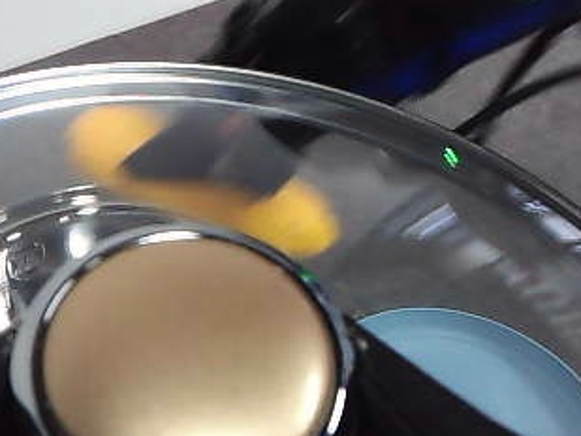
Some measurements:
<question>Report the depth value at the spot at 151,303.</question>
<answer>10.3 cm</answer>
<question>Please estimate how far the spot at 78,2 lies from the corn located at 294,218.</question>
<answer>80.8 cm</answer>
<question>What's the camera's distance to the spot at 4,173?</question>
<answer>19.4 cm</answer>
